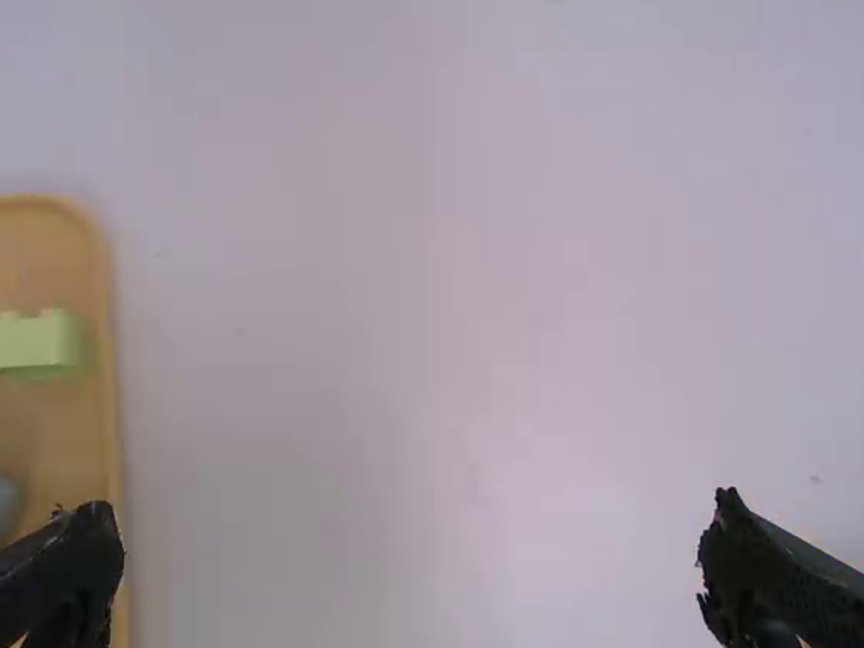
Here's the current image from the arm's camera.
| required lateral move for the green block at x=34, y=350 | left |
